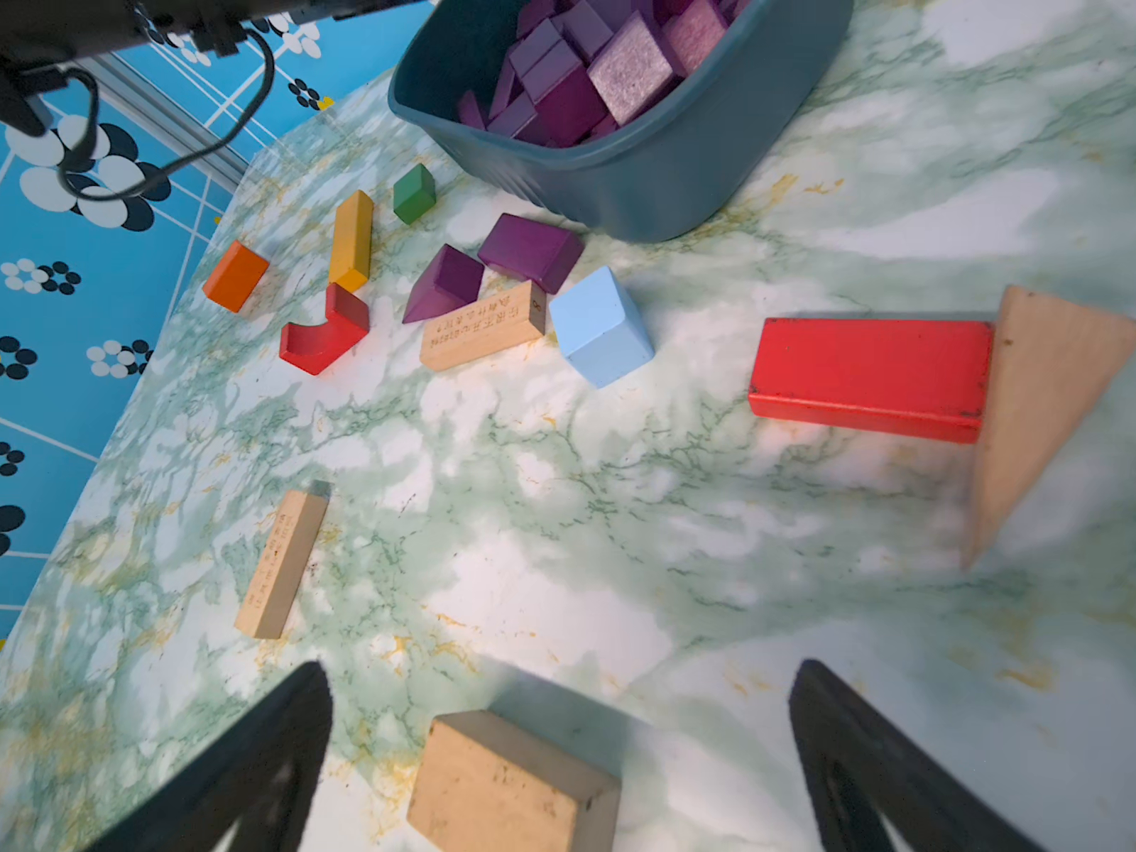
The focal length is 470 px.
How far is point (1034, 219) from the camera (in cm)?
14.9
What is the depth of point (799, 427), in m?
0.162
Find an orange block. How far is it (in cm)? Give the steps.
Position in the image: (238, 270)
Opposite edges: (217, 304), (251, 251)
Size in the image = sqrt((251 - 217)^2 + (304 - 251)^2) = 63 px
Real size: about 5.8 cm
Depth = focal length * real size / size in the image = 470 * 5.8 / 63 = 43.3 cm
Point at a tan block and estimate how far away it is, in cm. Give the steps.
Position in the image: (503, 794)
Opposite edges: (416, 781), (618, 781)
Size in the image = 618 - 416 = 202 px
Real size: about 6.4 cm
Depth = focal length * real size / size in the image = 470 * 6.4 / 202 = 14.9 cm
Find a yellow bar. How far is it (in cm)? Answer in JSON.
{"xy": [352, 243], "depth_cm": 35.6}
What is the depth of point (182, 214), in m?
0.658
